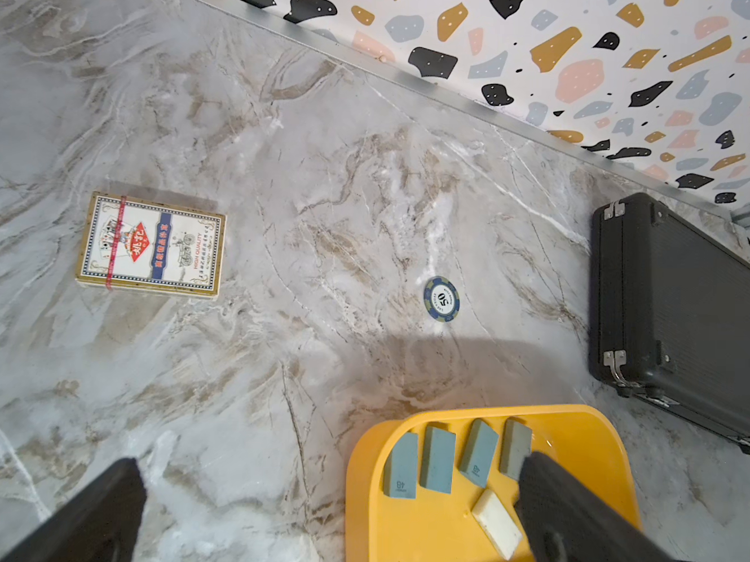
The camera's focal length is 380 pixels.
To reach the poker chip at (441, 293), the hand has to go right.
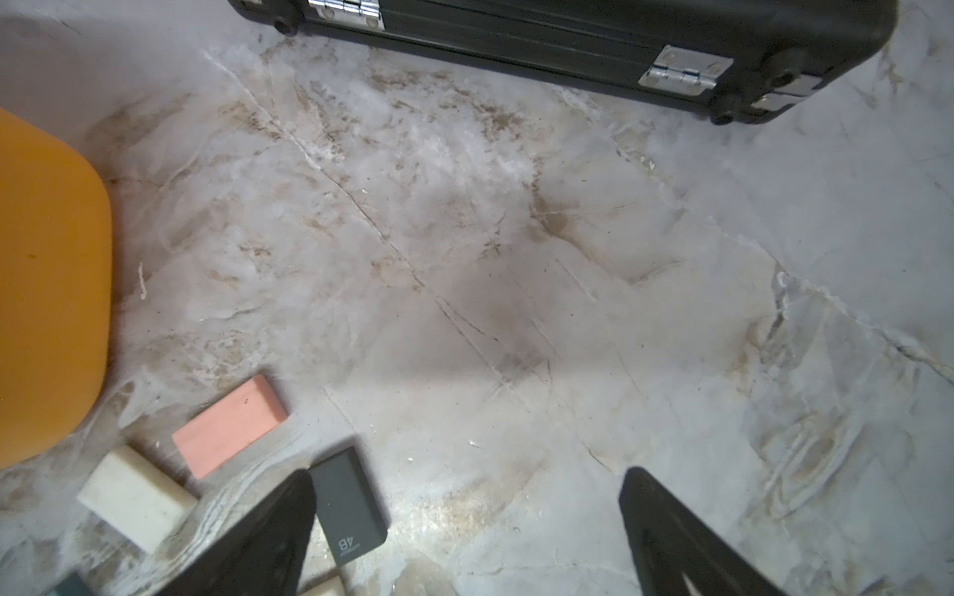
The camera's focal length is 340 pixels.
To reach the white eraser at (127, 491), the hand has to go left.
